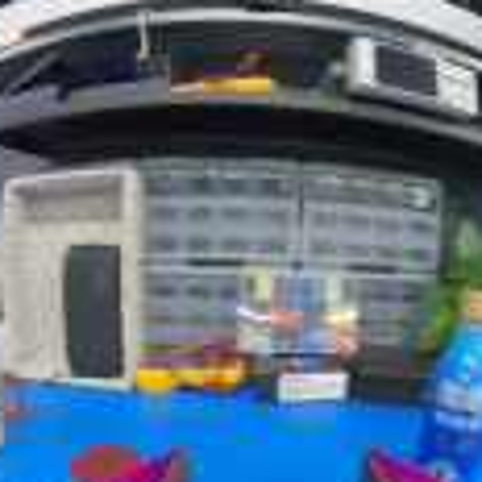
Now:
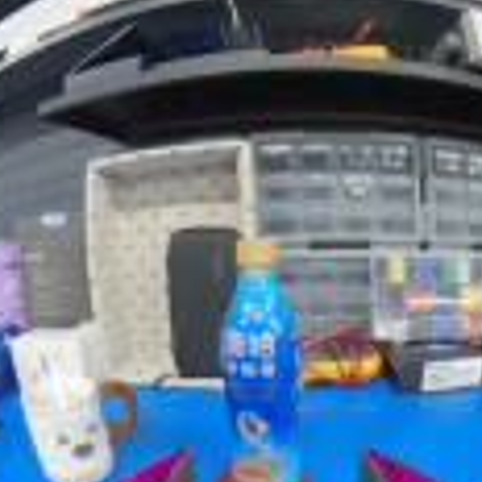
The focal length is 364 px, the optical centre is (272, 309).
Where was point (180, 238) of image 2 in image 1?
[73, 253]
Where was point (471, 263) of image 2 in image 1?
[342, 283]
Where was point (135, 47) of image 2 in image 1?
[55, 76]
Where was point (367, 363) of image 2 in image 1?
[232, 372]
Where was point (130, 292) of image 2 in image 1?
[36, 298]
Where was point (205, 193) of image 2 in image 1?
[101, 212]
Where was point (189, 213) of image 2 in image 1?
[86, 230]
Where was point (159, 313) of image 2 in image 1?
[59, 318]
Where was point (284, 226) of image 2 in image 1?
[167, 244]
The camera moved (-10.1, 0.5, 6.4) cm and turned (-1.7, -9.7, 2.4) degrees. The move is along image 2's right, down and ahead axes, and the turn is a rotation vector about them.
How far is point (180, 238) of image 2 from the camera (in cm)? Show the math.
In image 1: (73, 253)
Lens distortion: too large to triangulate
Estimated depth ≈ 48.4 cm
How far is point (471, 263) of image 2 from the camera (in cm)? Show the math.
In image 1: (342, 283)
Lens distortion: too large to triangulate
Estimated depth ≈ 51.8 cm
